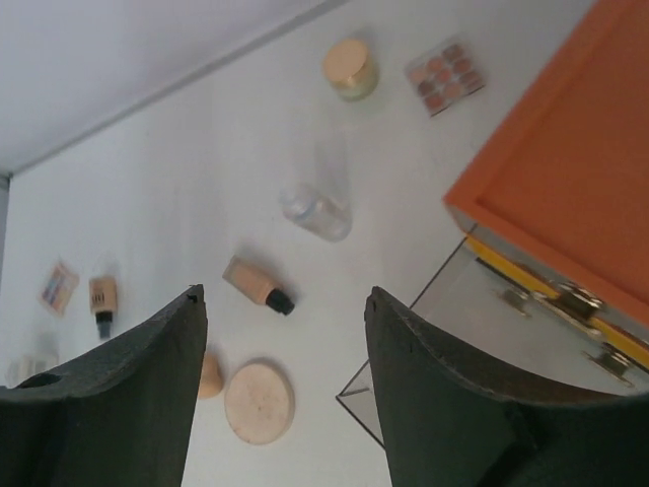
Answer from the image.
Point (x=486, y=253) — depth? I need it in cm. 32.0 cm
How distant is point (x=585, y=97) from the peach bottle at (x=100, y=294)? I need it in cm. 61.5 cm
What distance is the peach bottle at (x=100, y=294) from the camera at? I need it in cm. 61.2 cm
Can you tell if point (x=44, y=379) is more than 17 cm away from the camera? No
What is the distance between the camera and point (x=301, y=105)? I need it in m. 0.577 m
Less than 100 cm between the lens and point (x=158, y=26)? Yes
